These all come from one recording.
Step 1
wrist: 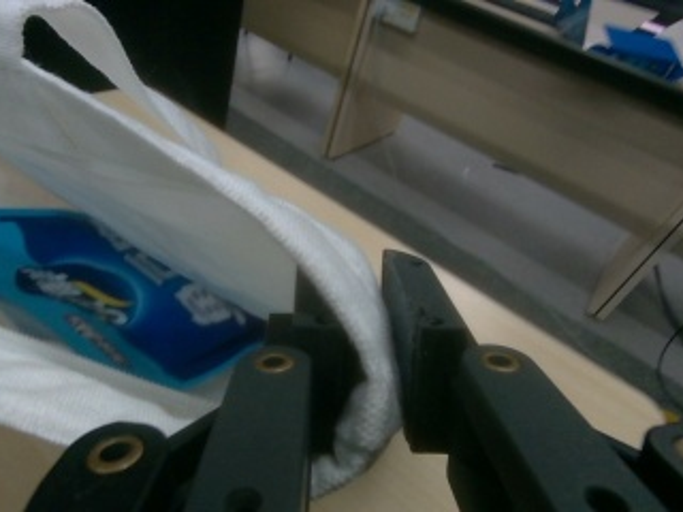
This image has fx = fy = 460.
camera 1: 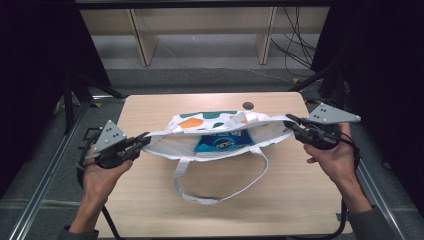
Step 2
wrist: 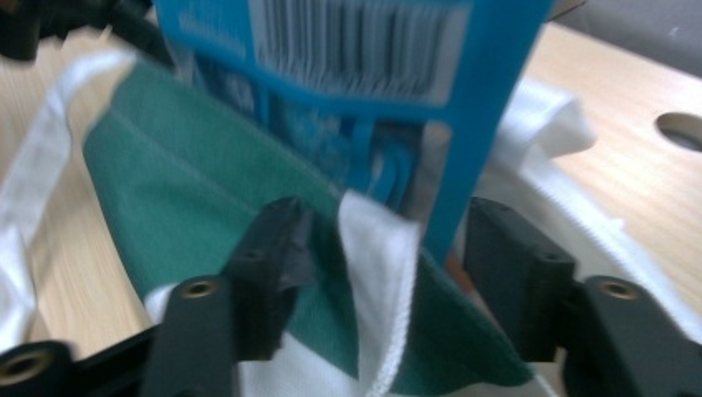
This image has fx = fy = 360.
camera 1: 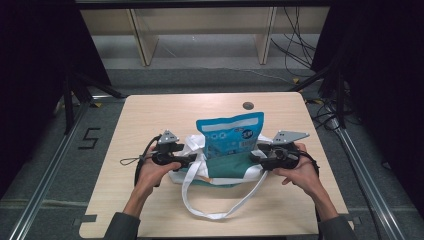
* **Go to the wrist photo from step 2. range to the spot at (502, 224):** 0.08 m
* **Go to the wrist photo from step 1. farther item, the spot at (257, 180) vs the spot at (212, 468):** the spot at (257, 180)
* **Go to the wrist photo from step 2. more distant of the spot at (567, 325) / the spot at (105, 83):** the spot at (105, 83)
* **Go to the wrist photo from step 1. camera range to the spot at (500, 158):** 1.68 m
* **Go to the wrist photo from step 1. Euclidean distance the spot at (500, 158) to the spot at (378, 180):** 0.56 m
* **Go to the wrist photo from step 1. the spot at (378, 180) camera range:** 2.07 m
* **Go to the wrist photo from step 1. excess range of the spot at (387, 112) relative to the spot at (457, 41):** 0.69 m
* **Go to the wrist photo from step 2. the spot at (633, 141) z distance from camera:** 0.28 m
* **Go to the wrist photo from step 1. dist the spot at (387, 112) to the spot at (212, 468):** 2.34 m
